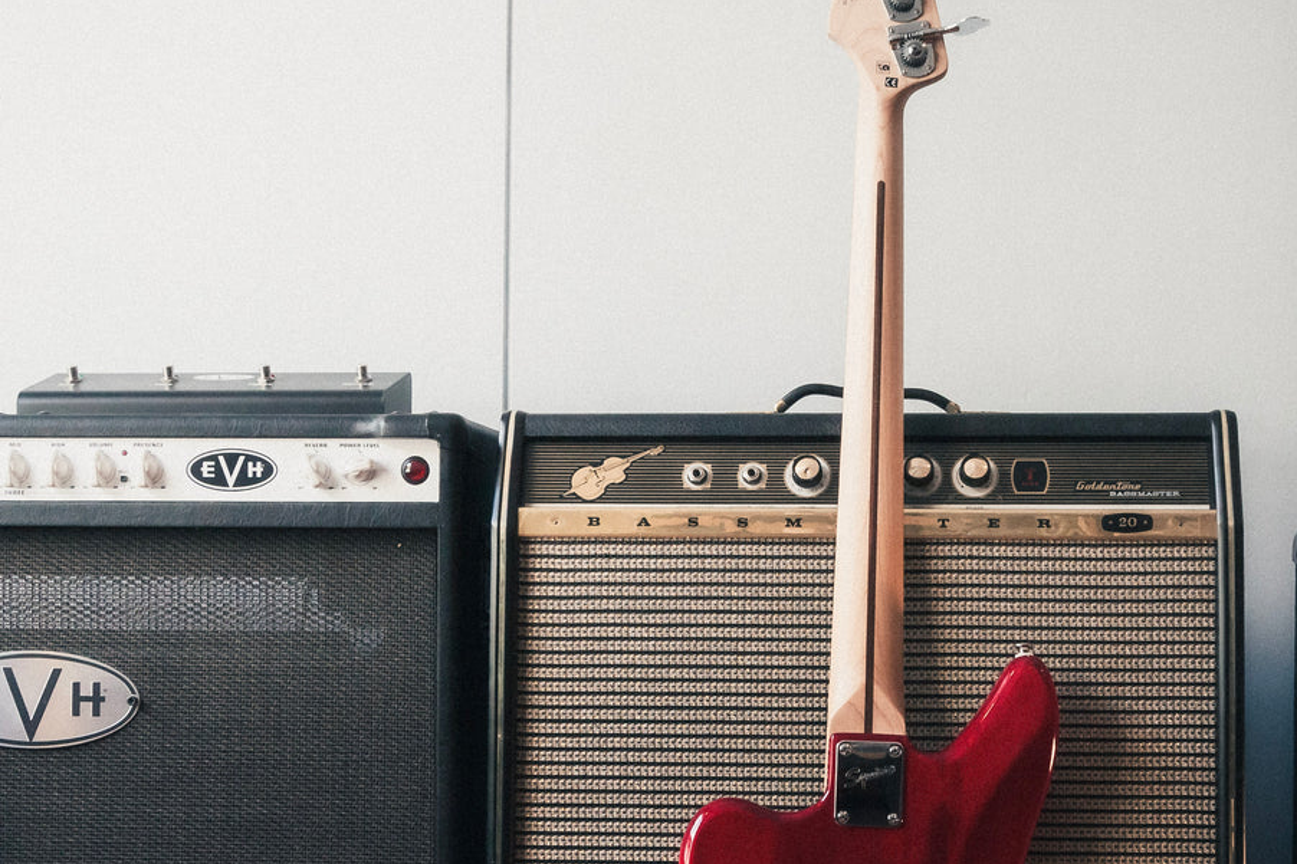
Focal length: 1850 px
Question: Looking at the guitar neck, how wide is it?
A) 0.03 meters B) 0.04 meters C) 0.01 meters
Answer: B)

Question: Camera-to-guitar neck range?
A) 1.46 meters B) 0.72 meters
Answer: A)

